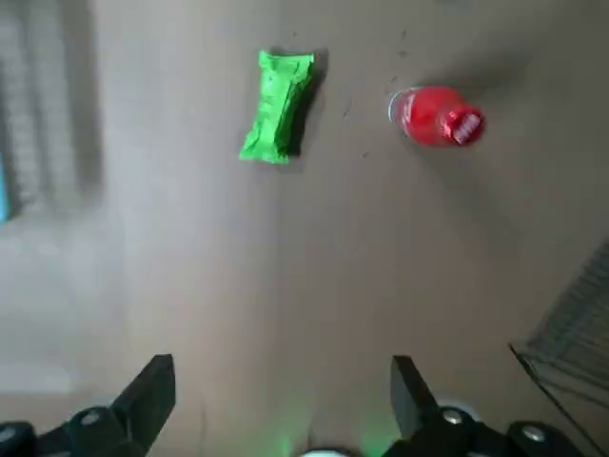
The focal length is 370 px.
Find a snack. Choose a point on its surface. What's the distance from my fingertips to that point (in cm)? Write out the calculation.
Where the fingertips would meet: at (285, 359), depth ≈ 15.6 cm
Snack: at (275, 106), depth ≈ 39.1 cm
Ahead = object depth - fingertip depth = 39.1 - 15.6 = 23.5 cm
Right of the fingertips ≈ -2.4 cm
Down from the fingertips ≈ -18.6 cm
Total distance = √(ahead² + right² + down²) = √(23.5² + (-2.4)² + (-18.6)²) = 30.1 cm
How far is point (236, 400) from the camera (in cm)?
60.1
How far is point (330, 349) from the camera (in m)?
0.552
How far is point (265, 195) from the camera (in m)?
0.471
